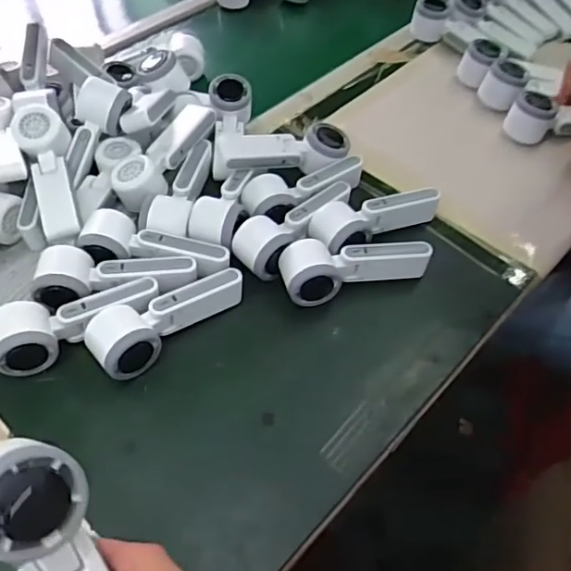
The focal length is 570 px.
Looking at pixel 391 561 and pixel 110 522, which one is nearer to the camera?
pixel 110 522

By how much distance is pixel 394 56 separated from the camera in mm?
928

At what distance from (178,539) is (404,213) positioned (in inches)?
16.96

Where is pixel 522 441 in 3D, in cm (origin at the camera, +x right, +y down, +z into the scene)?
(39.2, 25.9, 95.0)

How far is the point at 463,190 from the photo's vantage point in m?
0.81

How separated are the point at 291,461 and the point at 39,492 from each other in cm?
27.6

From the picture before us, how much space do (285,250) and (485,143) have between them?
386 mm

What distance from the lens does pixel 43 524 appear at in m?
0.30

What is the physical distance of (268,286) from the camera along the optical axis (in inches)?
25.31

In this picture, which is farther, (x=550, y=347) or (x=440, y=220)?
(x=550, y=347)

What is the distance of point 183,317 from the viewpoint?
1.940 feet

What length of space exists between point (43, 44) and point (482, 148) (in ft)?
2.03

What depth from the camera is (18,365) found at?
1.794 feet

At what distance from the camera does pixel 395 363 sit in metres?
0.59

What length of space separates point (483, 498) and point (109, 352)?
792 millimetres

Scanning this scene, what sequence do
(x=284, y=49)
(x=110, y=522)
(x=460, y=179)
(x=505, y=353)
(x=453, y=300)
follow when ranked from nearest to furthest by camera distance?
(x=110, y=522)
(x=453, y=300)
(x=460, y=179)
(x=505, y=353)
(x=284, y=49)

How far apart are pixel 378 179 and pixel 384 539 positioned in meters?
0.85

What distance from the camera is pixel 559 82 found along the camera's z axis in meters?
0.82

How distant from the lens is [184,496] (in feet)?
1.62

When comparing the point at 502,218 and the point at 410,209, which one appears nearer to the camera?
the point at 410,209

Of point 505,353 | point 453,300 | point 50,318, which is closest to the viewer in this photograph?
point 50,318

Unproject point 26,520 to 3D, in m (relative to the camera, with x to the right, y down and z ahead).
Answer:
(-0.135, 0.123, 0.298)

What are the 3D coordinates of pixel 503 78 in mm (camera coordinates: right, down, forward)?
(309, -293, 818)
